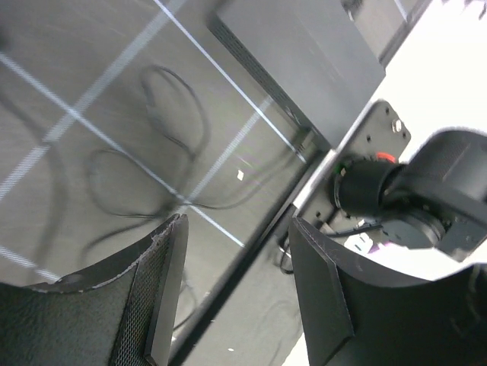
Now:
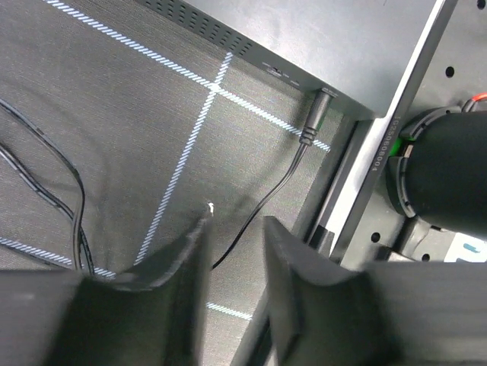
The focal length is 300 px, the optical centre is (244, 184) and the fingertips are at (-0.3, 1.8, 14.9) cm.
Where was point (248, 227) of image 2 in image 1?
[255, 190]
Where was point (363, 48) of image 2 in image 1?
[333, 114]
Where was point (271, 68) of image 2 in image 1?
[289, 110]
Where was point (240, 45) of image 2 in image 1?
[279, 94]
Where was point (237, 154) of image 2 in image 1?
[260, 148]
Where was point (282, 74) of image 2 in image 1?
[294, 115]
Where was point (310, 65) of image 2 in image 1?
[309, 115]
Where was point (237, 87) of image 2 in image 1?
[268, 114]
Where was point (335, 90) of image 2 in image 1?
[317, 131]
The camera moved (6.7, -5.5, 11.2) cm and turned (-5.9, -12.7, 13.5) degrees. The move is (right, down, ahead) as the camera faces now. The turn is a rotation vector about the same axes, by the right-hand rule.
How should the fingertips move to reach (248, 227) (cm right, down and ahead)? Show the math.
In image 1: (255, 190)
Lens distortion: small
With the camera's turn undone = (255, 190) rotated by (5.9, 12.7, -13.5) degrees = (320, 148)
Shift in y = 148 − 227 = -79 px
Pixels from centre = 148 − 184 = -36 px
Depth = (focal length × move down − pixels from centre × move ahead) ÷ shift = (300 × (-5.5) − (-36) × 11.2) ÷ (-79) = (-1650 − (-403.2)) ÷ (-79) = -1246.8 ÷ (-79) = 15.8 cm
Right of the camera = (x − centre x) × depth ÷ focal length = (248 − 244) × 15.8 ÷ 300 = 0.2 cm
Down from the camera = (y − centre y) × depth ÷ focal length = (227 − 184) × 15.8 ÷ 300 = 2.3 cm
From the fingertips = (right, down, depth) − fingertips = (0.2, 2.3, 15.8) − (-0.3, 1.8, 14.9) = (0.5, 0.5, 0.9) cm
Would closing now pinch that exact spot? yes
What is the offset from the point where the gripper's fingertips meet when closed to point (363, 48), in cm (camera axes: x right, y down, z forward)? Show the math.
In image 1: (333, 114)
Lens distortion: small
With the camera's turn undone = (333, 114) rotated by (5.9, 12.7, -13.5) degrees = (390, 42)
Shift in x = 390 − 363 = 27 px
Pixels from centre = 390 − 244 = 146 px
Depth = (focal length × move right − pixels from centre × move ahead) ÷ shift = (300 × 6.7 − 146 × 11.2) ÷ 27 = (2010 − 1635.2) ÷ 27 = 374.8 ÷ 27 = 13.9 cm
Right of the camera = (x − centre x) × depth ÷ focal length = (363 − 244) × 13.9 ÷ 300 = 5.5 cm
Down from the camera = (y − centre y) × depth ÷ focal length = (48 − 184) × 13.9 ÷ 300 = -6.3 cm
From the fingertips = (right, down, depth) − fingertips = (5.5, -6.3, 13.9) − (-0.3, 1.8, 14.9) = (5.8, -8.1, -1.0) cm
Would closing now pinch that exact spot? no
